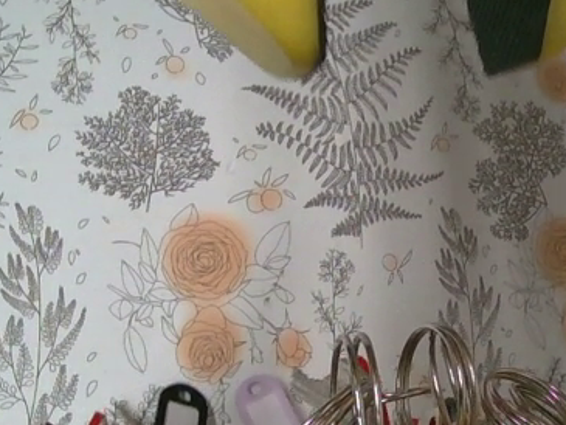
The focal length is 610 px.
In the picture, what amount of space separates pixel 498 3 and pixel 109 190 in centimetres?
23.6

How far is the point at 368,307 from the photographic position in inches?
11.53

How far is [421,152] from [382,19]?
7.9 cm

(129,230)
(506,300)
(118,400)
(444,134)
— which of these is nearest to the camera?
(118,400)

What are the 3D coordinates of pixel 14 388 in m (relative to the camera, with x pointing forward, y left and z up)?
(0.260, 0.111, -0.073)

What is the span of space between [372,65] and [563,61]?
4.82 inches

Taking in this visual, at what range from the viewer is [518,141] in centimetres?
33.3

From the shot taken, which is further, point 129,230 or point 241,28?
point 129,230

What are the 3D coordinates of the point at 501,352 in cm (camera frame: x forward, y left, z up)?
(29.8, -11.3, -7.2)

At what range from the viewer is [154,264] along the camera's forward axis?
0.283 metres

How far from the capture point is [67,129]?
11.54 inches

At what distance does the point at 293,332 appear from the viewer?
0.932ft

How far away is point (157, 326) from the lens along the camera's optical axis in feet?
0.904

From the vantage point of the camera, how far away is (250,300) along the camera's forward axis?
285 mm

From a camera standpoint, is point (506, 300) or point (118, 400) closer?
point (118, 400)

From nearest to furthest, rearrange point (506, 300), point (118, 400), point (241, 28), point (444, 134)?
point (241, 28) → point (118, 400) → point (506, 300) → point (444, 134)

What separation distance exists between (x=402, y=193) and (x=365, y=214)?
0.024 metres

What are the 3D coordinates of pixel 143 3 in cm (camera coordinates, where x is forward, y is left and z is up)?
(31.7, 6.8, 10.3)

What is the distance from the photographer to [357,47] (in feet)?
1.087

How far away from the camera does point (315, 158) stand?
1.016 ft

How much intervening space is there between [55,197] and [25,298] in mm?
46

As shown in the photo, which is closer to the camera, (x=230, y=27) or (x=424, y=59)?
(x=230, y=27)

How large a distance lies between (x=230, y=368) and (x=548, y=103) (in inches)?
9.22
